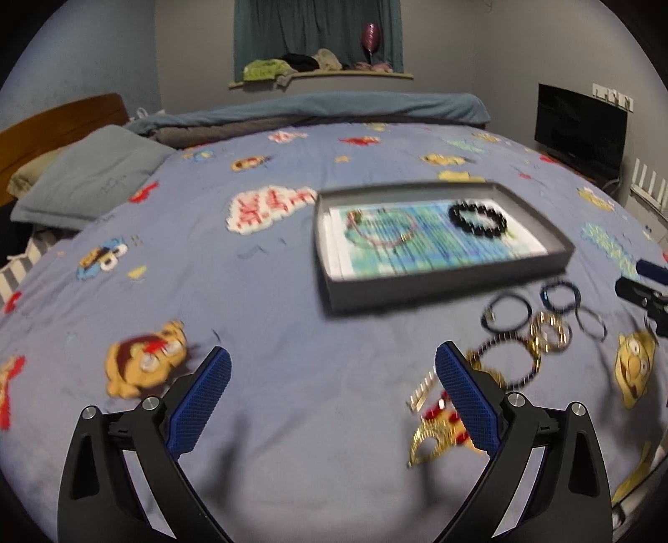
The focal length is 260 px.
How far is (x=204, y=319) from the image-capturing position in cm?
21.6

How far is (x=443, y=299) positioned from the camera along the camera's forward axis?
0.21m

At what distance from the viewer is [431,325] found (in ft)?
0.64

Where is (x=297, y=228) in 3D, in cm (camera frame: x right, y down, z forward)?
(-4.6, -6.1, 32.4)

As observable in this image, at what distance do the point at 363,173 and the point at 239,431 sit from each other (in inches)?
18.42

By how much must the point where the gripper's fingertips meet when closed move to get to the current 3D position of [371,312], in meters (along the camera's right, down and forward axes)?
(0.032, -0.004, 0.082)

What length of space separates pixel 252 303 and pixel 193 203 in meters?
0.32

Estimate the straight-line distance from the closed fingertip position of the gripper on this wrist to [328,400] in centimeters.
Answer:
5.2

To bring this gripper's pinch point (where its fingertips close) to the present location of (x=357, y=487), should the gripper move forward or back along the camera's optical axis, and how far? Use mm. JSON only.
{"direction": "back", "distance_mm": 23}

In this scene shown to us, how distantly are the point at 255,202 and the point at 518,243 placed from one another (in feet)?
1.29

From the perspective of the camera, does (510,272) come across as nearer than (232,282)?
Yes

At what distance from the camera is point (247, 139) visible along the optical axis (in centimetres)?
83.5

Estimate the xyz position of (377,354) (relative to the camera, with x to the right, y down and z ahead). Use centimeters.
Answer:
(3.2, 5.7, 18.0)

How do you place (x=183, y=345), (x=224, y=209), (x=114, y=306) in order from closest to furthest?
(x=183, y=345) → (x=114, y=306) → (x=224, y=209)

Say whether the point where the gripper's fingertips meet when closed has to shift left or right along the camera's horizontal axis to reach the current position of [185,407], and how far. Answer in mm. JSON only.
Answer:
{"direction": "left", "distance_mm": 48}

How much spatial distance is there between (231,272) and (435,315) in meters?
0.21

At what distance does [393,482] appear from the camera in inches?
4.26

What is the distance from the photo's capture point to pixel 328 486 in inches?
4.27

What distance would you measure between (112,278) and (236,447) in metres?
0.31

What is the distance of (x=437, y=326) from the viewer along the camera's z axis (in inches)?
7.58

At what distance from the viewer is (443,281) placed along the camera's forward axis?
0.659 feet

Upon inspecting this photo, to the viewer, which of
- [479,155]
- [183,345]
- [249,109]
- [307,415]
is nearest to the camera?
[307,415]

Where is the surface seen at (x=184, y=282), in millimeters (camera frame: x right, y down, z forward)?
(-169, 7, 256)

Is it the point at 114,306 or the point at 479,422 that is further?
the point at 114,306

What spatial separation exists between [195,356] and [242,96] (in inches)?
90.07

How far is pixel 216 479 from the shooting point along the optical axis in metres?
0.11

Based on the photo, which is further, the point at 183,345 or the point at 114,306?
the point at 114,306
